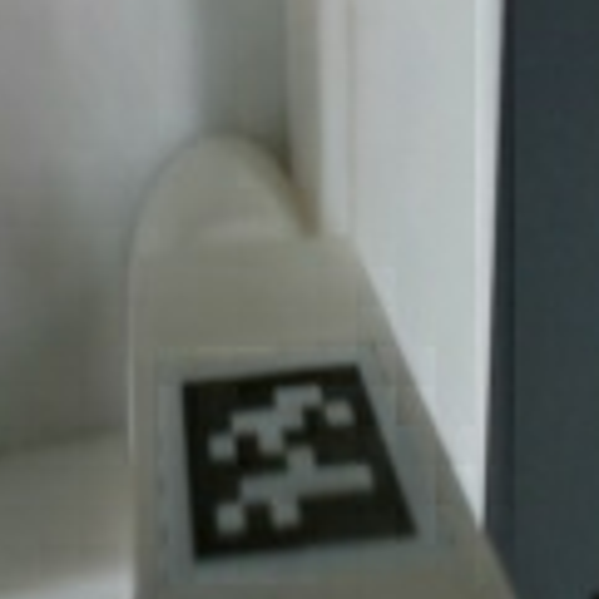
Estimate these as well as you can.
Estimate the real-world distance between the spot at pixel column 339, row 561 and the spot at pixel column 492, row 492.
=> around 9.8 cm
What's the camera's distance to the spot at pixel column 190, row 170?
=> around 12.6 cm
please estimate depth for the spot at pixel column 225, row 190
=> around 12.0 cm
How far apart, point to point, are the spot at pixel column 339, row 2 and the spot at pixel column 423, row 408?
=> around 3.6 cm
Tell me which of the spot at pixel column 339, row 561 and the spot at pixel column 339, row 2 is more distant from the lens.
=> the spot at pixel column 339, row 2
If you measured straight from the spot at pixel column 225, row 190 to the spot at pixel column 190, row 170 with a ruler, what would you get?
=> around 0.9 cm
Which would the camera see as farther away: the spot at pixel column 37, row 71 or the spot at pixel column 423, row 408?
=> the spot at pixel column 37, row 71
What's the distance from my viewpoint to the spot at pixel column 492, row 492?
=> around 16.1 cm
